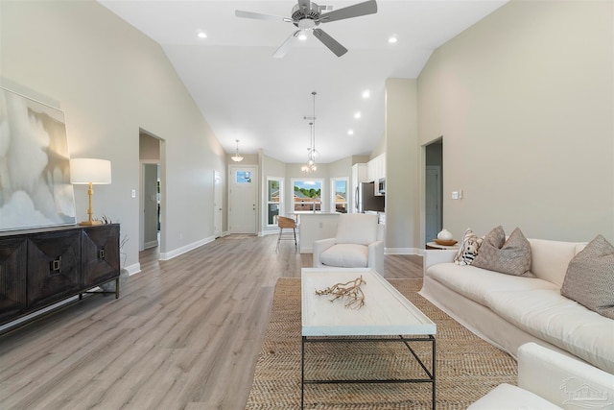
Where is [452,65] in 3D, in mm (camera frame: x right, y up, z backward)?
(2269, 2172, -4074)

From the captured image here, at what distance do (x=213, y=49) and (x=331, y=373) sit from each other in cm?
500

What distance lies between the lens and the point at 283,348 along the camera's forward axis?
6.02ft

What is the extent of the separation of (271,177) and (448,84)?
6.19 metres

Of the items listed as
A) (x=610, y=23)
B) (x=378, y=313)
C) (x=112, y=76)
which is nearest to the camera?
(x=378, y=313)

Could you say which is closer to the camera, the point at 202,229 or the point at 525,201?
the point at 525,201

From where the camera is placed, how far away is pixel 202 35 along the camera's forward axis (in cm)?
400

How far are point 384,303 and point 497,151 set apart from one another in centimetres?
284

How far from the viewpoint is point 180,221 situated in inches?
209

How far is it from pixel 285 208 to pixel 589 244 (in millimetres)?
8377

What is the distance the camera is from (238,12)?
2537mm

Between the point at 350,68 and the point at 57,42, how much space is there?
4.06 m

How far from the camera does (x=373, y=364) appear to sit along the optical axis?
1.67 metres

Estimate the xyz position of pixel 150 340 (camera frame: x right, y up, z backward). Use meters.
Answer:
(-1.19, -1.03, -1.99)

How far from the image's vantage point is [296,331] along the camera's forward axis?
2.07 meters

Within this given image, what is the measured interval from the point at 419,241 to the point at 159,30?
568 cm

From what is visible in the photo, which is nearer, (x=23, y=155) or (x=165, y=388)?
(x=165, y=388)

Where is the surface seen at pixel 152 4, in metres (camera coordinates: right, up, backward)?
(-1.97, 2.54, -3.31)

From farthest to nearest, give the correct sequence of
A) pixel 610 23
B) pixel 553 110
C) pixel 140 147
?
pixel 140 147
pixel 553 110
pixel 610 23

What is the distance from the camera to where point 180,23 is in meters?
3.72

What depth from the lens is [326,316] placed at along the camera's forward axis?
56.6 inches

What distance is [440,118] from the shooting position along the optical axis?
443 centimetres
